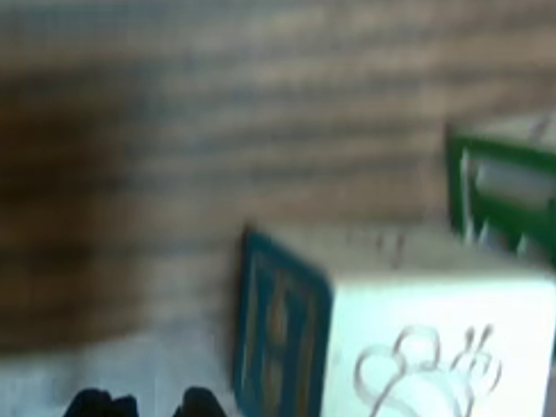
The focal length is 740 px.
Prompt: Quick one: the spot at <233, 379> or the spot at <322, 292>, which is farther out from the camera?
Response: the spot at <233, 379>

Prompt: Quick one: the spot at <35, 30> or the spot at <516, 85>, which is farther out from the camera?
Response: the spot at <516, 85>

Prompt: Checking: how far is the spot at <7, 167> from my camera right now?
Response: 4.0 in

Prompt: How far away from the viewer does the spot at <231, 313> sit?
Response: 4.6 in

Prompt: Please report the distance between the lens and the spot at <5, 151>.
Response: 3.9 in

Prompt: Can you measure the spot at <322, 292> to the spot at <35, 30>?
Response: 2.1 in

